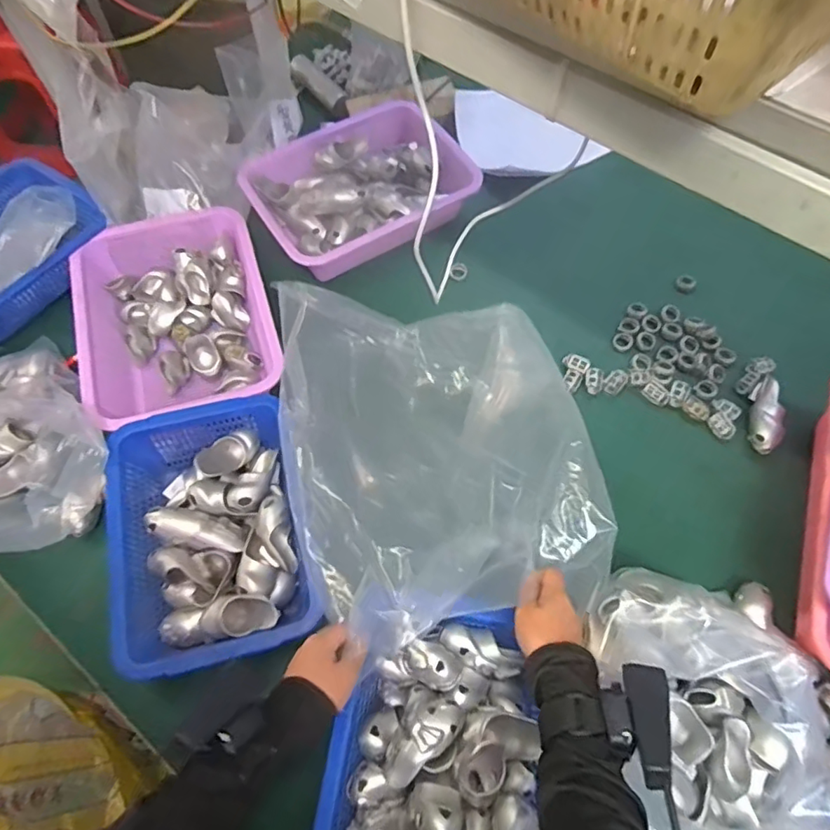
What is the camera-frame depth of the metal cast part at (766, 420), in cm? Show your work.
Edge pixels: (769, 375), (765, 455)
Physical size across the line of sight ≈ 10.1 cm
Apparent size = sqrt((769 - 765)^2 + (455 - 375)^2) = 80 px
Focal length ≈ 560 px
Depth = focal length * physical size / apparent size = 560 * 10.1 / 80 = 70.7 cm
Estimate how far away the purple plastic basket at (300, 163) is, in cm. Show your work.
Edge pixels: (267, 230), (453, 140)
Physical size across the line of sight ≈ 30.5 cm
Apparent size = sqrt((453 - 267)^2 + (230 - 140)^2) = 207 px
Depth = focal length * physical size / apparent size = 560 * 30.5 / 207 = 82.5 cm
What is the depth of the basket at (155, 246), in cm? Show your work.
Edge pixels: (74, 340), (266, 292)
Physical size across the line of sight ≈ 25.5 cm
Apparent size = sqrt((266 - 74)^2 + (340 - 292)^2) = 198 px
Depth = focal length * physical size / apparent size = 560 * 25.5 / 198 = 72.1 cm
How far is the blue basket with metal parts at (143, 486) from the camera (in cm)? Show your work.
Edge pixels: (164, 414), (218, 665)
Physical size across the line of sight ≈ 27.1 cm
Apparent size = sqrt((218 - 164)^2 + (665 - 414)^2) = 257 px
Depth = focal length * physical size / apparent size = 560 * 27.1 / 257 = 59.1 cm
